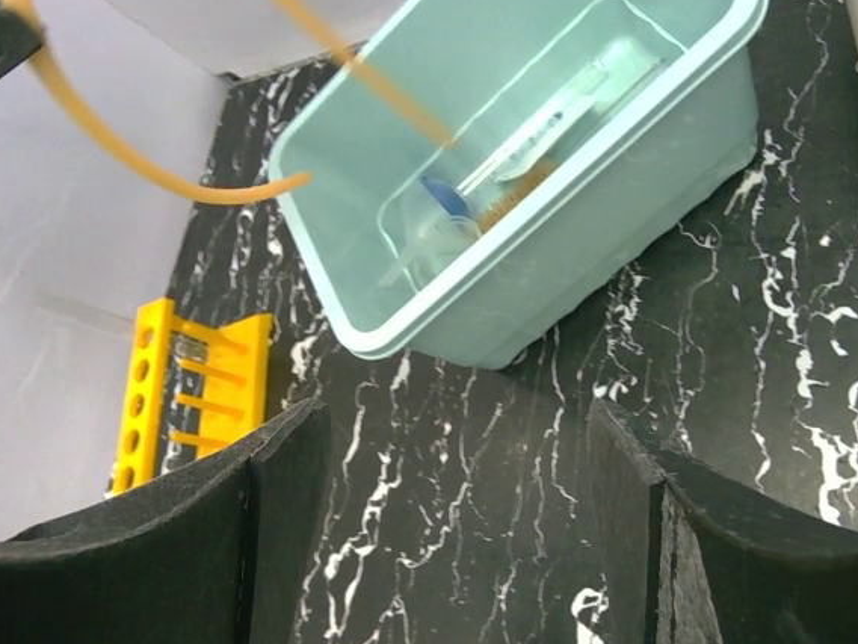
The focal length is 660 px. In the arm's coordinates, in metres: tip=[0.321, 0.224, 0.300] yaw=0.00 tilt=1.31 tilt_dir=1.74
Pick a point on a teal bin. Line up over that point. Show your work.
Teal bin: at (521, 47)
Spot straight below the gripper: (737, 526)
Offset right in the picture ≈ -0.091 m
Offset up in the picture ≈ 0.351 m
Picture right, in the arm's axes = (cos(yaw), sin(yaw)) = (cos(0.00), sin(0.00)) = (1.000, 0.000)
Picture up, in the arm's axes = (-sin(yaw), cos(yaw)) = (0.000, 1.000)
Move = offset right * picture right + offset up * picture up = -0.091 * (1.000, 0.000) + 0.351 * (0.000, 1.000) = (-0.091, 0.351) m
New position = tip + move = (0.321, 0.224) + (-0.091, 0.351) = (0.230, 0.575) m
Distance to move = sqrt((-0.091)^2 + 0.351^2) = 0.363 m
Lined up before the move (within 0.02 m)? 0.363 >= 0.02, so no
